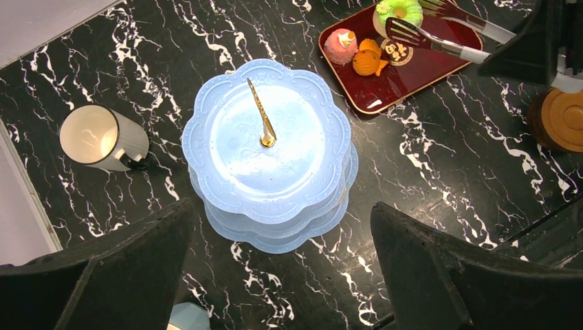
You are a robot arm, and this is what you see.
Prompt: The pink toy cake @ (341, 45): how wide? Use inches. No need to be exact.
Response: ~2 in

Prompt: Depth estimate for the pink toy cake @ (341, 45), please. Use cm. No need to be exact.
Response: ~48 cm

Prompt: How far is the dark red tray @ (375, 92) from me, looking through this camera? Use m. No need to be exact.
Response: ~0.50 m

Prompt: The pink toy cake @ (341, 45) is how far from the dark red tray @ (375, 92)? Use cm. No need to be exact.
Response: ~10 cm

